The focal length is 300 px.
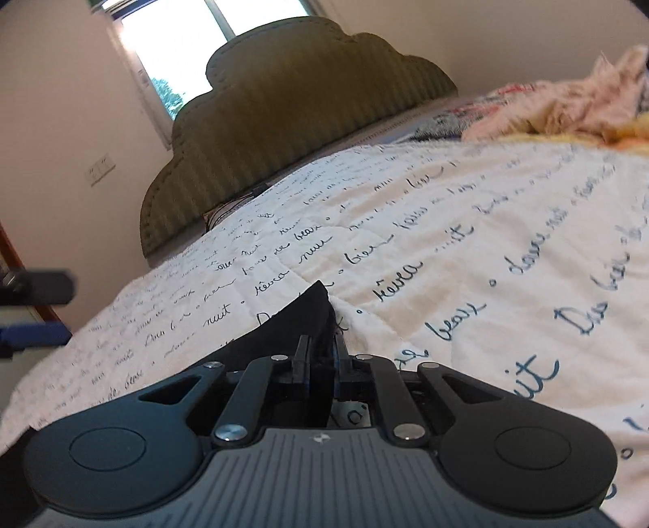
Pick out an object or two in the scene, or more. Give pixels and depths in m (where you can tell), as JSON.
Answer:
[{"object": "green headboard", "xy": [284, 122], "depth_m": 1.420}, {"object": "pants", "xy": [300, 321]}]

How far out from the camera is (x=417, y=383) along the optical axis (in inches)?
3.29

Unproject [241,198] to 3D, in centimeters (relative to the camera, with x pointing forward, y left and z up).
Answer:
(126.2, 36.3, 33.4)

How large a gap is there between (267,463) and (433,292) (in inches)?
6.57

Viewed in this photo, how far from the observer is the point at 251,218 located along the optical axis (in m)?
0.626

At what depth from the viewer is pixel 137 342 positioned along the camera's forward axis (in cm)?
36.4

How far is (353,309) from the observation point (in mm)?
221

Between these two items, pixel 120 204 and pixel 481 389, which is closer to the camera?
pixel 481 389

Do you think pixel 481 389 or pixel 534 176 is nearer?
pixel 481 389

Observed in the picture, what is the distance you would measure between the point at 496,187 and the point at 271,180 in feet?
4.296

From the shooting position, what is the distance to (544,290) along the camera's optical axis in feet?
0.466

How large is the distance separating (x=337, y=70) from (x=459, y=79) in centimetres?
102.1

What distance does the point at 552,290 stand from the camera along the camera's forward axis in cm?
13.9

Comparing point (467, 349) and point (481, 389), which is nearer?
point (481, 389)

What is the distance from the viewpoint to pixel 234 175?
140.1cm

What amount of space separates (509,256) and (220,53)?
5.347 ft

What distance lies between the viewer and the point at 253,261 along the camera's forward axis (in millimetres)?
391

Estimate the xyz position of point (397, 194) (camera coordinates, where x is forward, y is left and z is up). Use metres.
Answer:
(0.357, -0.089, 0.100)
